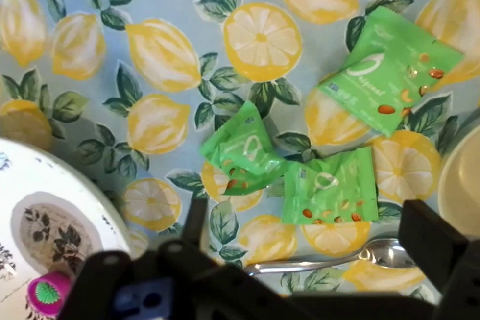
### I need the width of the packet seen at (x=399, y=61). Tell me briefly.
For the packet seen at (x=399, y=61), the width is 75 mm.

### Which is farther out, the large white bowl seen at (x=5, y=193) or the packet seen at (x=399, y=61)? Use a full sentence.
When the large white bowl seen at (x=5, y=193) and the packet seen at (x=399, y=61) are compared by camera distance, the farther is the large white bowl.

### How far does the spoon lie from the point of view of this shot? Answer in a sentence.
The distance between the camera and the spoon comes out to 394 mm.

